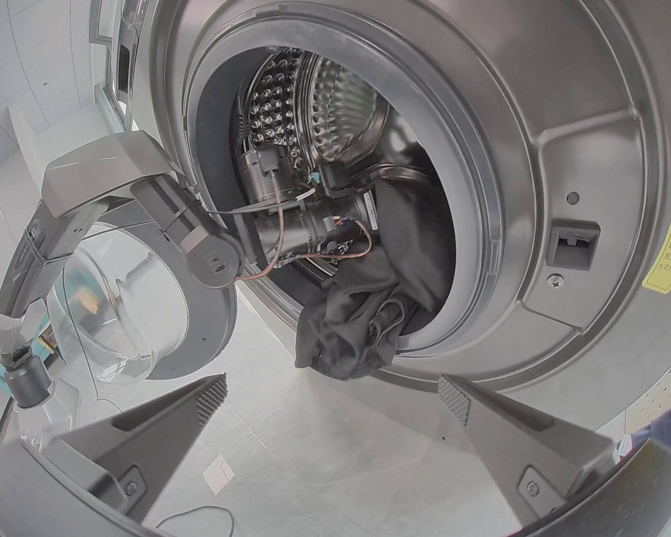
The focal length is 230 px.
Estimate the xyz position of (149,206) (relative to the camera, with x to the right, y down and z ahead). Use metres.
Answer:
(-0.177, -0.058, 0.173)

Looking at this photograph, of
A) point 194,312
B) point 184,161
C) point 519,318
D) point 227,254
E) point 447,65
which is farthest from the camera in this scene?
point 194,312

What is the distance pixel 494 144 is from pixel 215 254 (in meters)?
0.226

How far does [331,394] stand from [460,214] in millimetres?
558

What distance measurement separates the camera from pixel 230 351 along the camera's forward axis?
0.779 m

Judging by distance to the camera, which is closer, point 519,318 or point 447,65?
point 447,65

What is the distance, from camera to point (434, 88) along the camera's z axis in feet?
0.221

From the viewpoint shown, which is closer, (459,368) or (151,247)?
(459,368)

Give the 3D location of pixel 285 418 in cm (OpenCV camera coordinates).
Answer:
(-12.4, 38.5, 51.4)

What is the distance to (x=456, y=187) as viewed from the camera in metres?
0.089

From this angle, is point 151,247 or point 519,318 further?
point 151,247

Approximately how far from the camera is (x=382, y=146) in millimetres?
374

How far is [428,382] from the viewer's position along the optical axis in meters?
0.226

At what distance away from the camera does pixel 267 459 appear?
1.424 ft

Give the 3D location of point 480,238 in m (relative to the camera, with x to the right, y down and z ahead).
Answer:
(0.068, -0.014, 0.097)

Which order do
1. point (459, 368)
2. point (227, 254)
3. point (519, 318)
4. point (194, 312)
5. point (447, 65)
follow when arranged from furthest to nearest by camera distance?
point (194, 312)
point (227, 254)
point (459, 368)
point (519, 318)
point (447, 65)

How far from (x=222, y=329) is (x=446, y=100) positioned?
431 mm

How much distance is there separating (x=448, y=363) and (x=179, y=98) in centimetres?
35.8

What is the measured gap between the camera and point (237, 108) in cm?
20.5

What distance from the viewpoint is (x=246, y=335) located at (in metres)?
0.821

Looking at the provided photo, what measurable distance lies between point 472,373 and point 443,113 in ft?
0.634

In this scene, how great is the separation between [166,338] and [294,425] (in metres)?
0.368

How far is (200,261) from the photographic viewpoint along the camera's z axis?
0.661 ft
